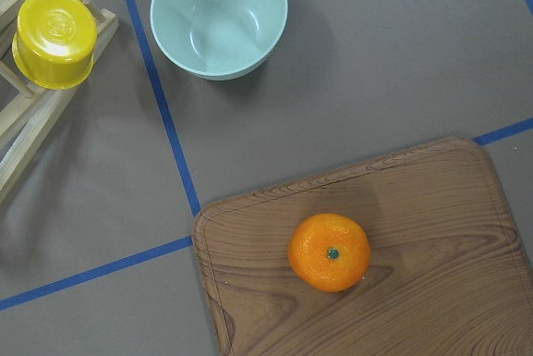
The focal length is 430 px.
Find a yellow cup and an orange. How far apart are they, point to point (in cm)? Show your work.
Yellow cup: at (55, 37), depth ≈ 37.3 cm
Orange: at (328, 245), depth ≈ 36.5 cm
Offset in the image plane ≈ 29.6 cm
Depth offset = 37.3 - 36.5 = 0.8 cm
Distance = √(offset in the image plane² + depth offset²) = √(29.6² + 0.8²) = 29.6 cm
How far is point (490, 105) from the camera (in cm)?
43.4
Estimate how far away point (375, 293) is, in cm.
40.1
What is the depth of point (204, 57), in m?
0.460
